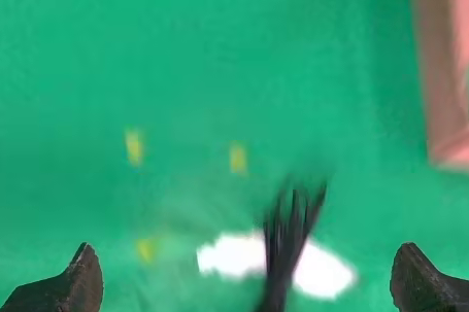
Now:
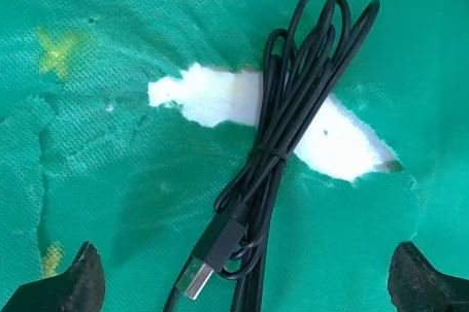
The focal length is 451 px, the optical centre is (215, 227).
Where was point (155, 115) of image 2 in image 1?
[203, 277]
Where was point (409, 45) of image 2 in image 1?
[355, 203]
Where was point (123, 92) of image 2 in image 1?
[182, 266]
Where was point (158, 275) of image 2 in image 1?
out of view
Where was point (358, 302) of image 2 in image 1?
out of view
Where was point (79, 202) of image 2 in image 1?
out of view
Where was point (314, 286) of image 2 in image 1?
out of view
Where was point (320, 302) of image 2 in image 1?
out of view
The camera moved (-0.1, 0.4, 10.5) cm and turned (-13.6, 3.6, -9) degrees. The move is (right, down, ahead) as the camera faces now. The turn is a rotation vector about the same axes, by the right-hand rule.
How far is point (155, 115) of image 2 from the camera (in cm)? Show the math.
Same point in image 1: (203, 277)
Lens distortion: small
Corrected for the turn = (203, 277) rotated by (13.6, -3.6, 9) degrees = (175, 165)
Disparity in y = 165 - 115 = 50 px
Pixels from centre = 165 - 227 = -62 px
Depth = (focal length × move down - pixels from centre × move ahead) / disparity = (451 × 0.4 - (-62) × 10.5) / 50 = (180.4 - (-651)) / 50 = 831.4 / 50 = 16.6 cm
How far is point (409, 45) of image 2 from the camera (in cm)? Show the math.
Same point in image 1: (355, 203)
Lens distortion: small
Corrected for the turn = (355, 203) rotated by (13.6, -3.6, 9) degrees = (339, 115)
Disparity in x = 339 - 409 = -70 px
Pixels from centre = 339 - 215 = 124 px
Depth = (focal length × move right - pixels from centre × move ahead) / disparity = (451 × (-0.1) - 124 × 10.5) / (-70) = (-45.1 - 1302) / (-70) = -1347.1 / (-70) = 19.2 cm
